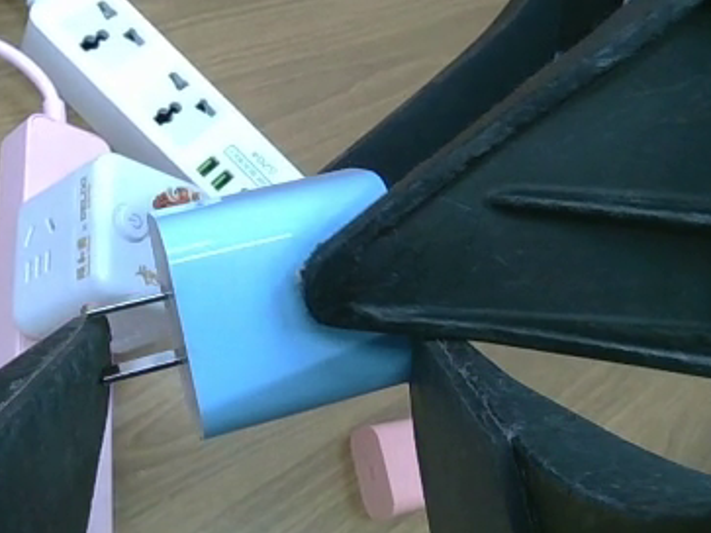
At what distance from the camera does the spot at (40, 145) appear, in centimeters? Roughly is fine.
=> Maybe 31 centimeters.
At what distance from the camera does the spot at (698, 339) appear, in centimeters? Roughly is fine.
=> Maybe 13 centimeters.
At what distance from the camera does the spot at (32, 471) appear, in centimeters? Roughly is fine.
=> Maybe 10 centimeters.
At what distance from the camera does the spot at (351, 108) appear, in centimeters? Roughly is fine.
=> Maybe 46 centimeters.
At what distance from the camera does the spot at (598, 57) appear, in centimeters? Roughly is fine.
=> Maybe 12 centimeters.
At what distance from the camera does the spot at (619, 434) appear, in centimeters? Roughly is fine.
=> Maybe 47 centimeters.
